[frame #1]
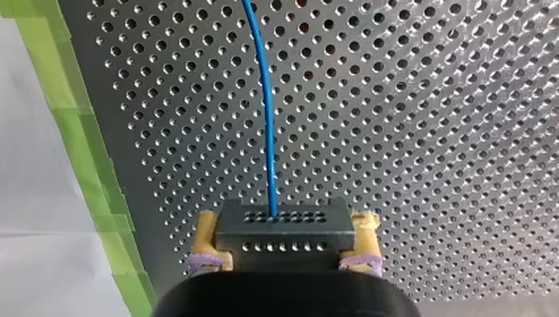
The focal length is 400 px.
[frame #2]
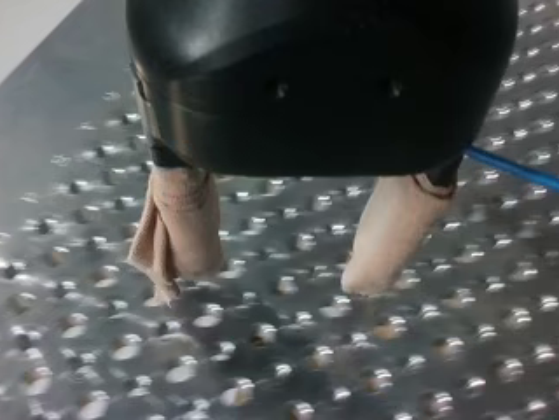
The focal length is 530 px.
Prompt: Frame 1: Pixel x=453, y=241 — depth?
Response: It's 448 millimetres away.

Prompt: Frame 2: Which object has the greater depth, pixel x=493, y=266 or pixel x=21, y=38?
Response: I think pixel x=21, y=38.

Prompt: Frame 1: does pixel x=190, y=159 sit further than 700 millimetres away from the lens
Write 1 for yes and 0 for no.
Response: 0

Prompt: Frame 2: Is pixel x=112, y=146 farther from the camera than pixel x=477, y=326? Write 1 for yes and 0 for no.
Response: 1

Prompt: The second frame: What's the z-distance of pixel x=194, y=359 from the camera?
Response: 174 millimetres, roughly.

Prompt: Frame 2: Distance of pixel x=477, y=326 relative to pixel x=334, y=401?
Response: My estimate is 59 millimetres.

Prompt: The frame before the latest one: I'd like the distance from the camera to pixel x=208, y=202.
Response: Pixel x=208, y=202 sits about 425 millimetres away.

